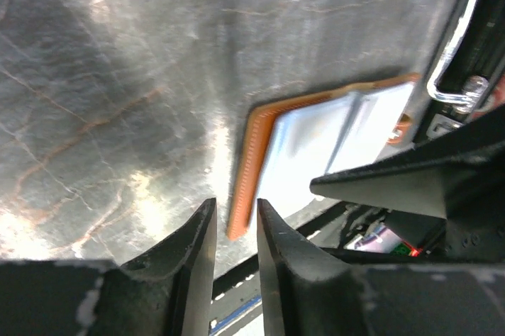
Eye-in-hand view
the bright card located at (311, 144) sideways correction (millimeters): 46 to the right
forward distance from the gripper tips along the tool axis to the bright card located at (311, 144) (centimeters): 5
